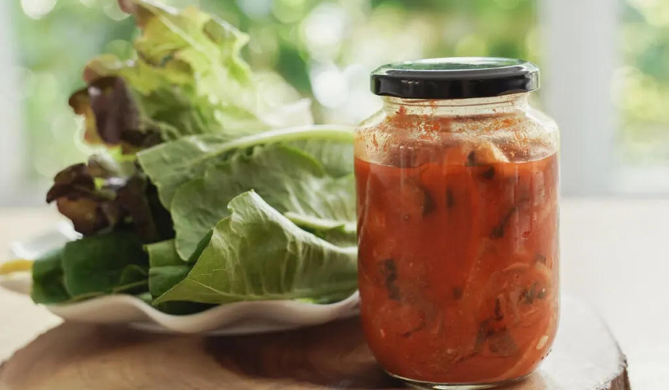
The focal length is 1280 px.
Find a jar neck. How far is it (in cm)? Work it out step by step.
Position in the image: (457, 106)
Endpoints: (384, 107), (527, 104)
Span in pixels = sqrt((527 - 384)^2 + (107 - 104)^2) = 143 px
Real span: about 6.0 cm
Distance = focal length * real span / span in pixels = 1280 * 6.0 / 143 = 53.7 cm
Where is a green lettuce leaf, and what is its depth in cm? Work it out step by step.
Position in the image: (217, 151)
Endpoints: (145, 171), (347, 127)
Span in pixels = sqrt((347 - 145)^2 + (171 - 127)^2) = 207 px
Real span: about 10.4 cm
Distance = focal length * real span / span in pixels = 1280 * 10.4 / 207 = 64.3 cm
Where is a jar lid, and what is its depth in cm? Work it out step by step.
Position in the image: (455, 78)
Endpoints: (371, 81), (538, 76)
Span in pixels = sqrt((538 - 371)^2 + (81 - 76)^2) = 167 px
Real span: about 6.9 cm
Distance = focal length * real span / span in pixels = 1280 * 6.9 / 167 = 52.9 cm
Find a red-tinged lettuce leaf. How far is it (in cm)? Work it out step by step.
Position in the image: (110, 200)
Endpoints: (54, 179), (170, 220)
Span in pixels = sqrt((170 - 54)^2 + (220 - 179)^2) = 123 px
Real span: about 6.3 cm
Distance = focal length * real span / span in pixels = 1280 * 6.3 / 123 = 65.6 cm
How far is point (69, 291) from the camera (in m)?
0.639
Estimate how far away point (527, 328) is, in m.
0.550
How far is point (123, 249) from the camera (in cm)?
65.9
